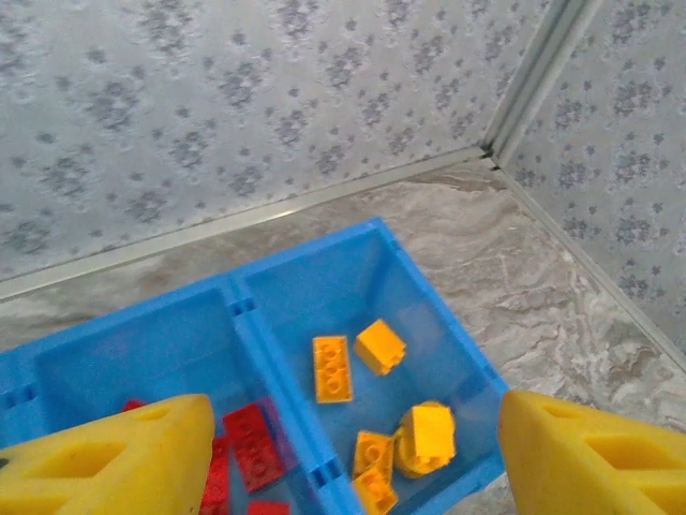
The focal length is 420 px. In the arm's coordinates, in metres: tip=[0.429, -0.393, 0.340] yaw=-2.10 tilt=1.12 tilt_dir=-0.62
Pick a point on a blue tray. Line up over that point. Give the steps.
Blue tray: at (353, 290)
Going straight down, the gripper lands: below the picture
Offset right in the picture ≈ 0.049 m
Offset up in the picture ≈ 0.230 m
Picture right, in the arm's axes = (cos(yaw), sin(yaw)) = (cos(-2.10), sin(-2.10)) = (-0.505, -0.863)
Picture up, in the arm's axes = (-sin(yaw), cos(yaw)) = (0.863, -0.505)
Move = offset right × picture right + offset up × picture up = 0.049 × (-0.505, -0.863) + 0.230 × (0.863, -0.505) = (0.174, -0.158) m
Goal = tip + move = (0.429, -0.393) + (0.174, -0.158) = (0.603, -0.551) m
Distance to move = √(0.174² + (-0.158)²) = 0.235 m
Lined up before the move (within 0.02 m)? 0.235 ≥ 0.02, so no
